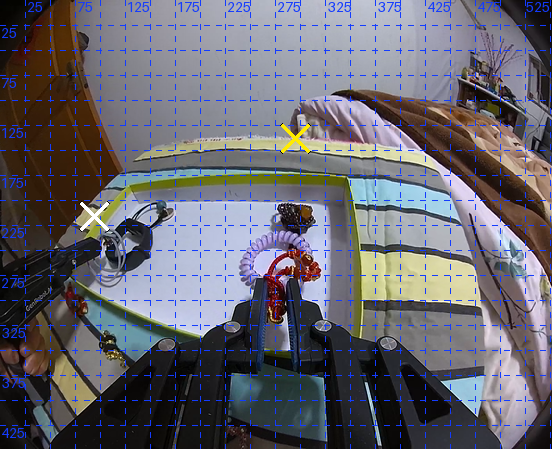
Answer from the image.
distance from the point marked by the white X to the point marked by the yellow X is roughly 36 centimeters
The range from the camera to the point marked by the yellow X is 31 centimeters.
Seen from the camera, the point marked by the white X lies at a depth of 26 centimeters.
